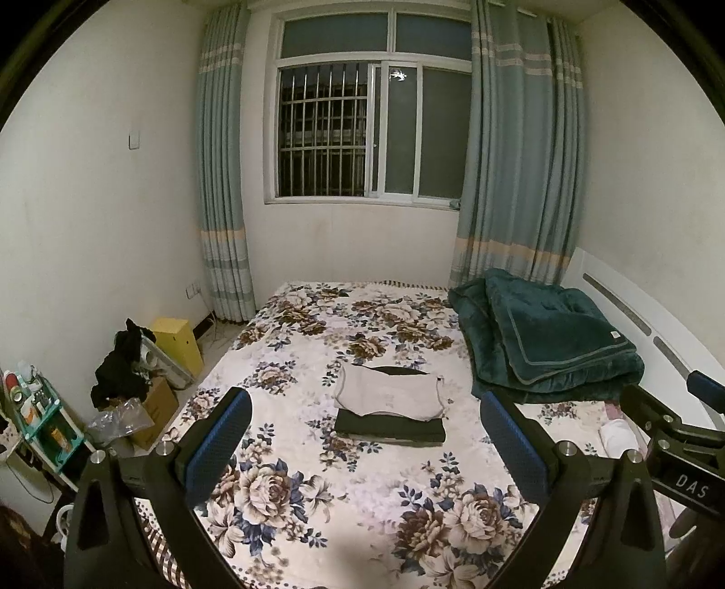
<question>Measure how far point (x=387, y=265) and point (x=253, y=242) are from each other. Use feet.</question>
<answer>3.5 ft</answer>
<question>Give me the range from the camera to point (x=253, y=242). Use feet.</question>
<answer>6.6 ft</answer>
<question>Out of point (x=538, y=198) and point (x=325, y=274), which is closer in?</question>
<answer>Point (x=538, y=198)</answer>
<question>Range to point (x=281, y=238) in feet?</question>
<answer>6.5 ft</answer>
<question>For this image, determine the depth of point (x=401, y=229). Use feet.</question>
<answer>5.8 ft</answer>
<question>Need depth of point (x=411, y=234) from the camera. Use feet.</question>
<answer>5.8 ft</answer>
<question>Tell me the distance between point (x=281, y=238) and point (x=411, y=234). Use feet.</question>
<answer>3.2 ft</answer>
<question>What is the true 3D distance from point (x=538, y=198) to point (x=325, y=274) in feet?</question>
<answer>5.1 ft</answer>
